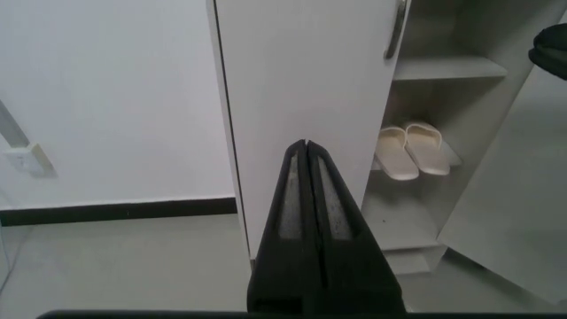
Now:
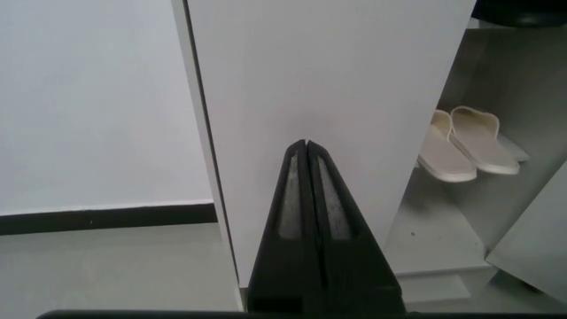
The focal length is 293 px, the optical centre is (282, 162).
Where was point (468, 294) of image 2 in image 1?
[428, 268]
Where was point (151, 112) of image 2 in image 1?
[183, 127]
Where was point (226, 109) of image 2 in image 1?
[250, 135]
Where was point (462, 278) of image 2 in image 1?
[424, 256]
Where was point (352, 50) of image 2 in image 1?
[325, 102]
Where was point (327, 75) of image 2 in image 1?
[311, 115]
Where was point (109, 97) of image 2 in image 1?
[152, 116]
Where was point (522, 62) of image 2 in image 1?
[457, 93]
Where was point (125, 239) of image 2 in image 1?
[156, 227]
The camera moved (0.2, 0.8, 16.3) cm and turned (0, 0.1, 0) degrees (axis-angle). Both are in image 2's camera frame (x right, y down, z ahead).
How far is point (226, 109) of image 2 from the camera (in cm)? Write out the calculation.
Match in image 1: (250, 135)
Lens distortion: small
Corrected for the turn = (250, 135) rotated by (0, -0.1, 0) degrees = (249, 135)
Disparity in y = 135 − 109 = 26 px
Pixels from centre = 135 − 162 = -27 px
Depth = (focal length × move down − pixels from centre × move ahead) / disparity = (293 × 0.8 − (-27) × 16.3) / 26 = (234.4 − (-440.1)) / 26 = 674.5 / 26 = 25.9 cm
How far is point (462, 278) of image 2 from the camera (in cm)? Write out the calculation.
Match in image 1: (424, 256)
Lens distortion: small
Corrected for the turn = (424, 256) rotated by (0, -0.1, 0) degrees = (423, 256)
Disparity in x = 423 − 462 = -39 px
Pixels from centre = 423 − 282 = 141 px
Depth = (focal length × move right − pixels from centre × move ahead) / disparity = (293 × 0.2 − 141 × 16.3) / (-39) = (58.6 − 2298.3) / (-39) = -2239.7 / (-39) = 57.4 cm
